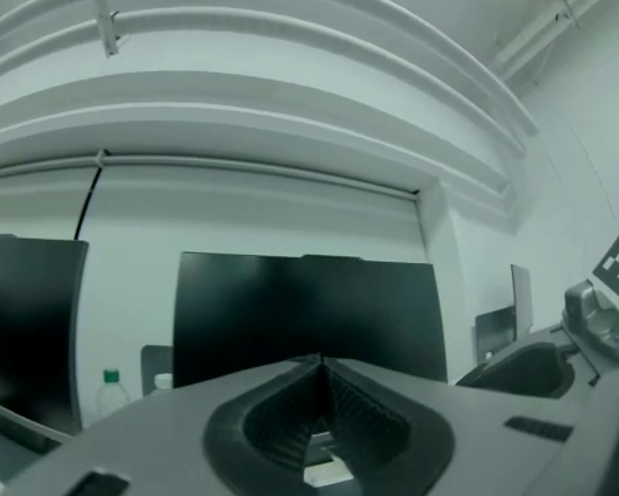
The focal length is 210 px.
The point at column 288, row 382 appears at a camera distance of 68 mm.
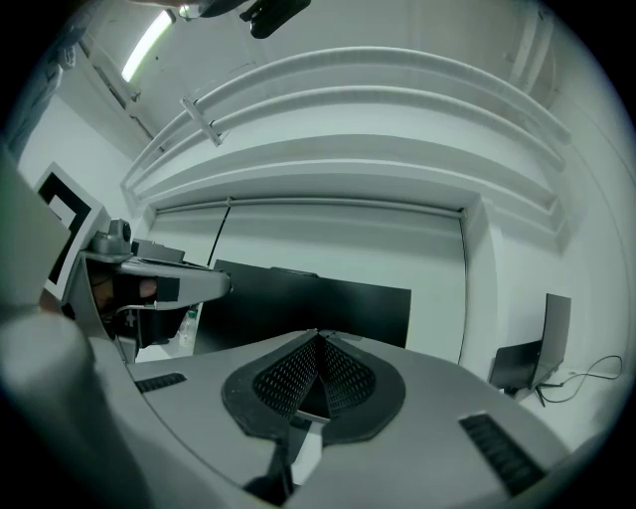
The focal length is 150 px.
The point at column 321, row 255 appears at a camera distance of 850 mm.
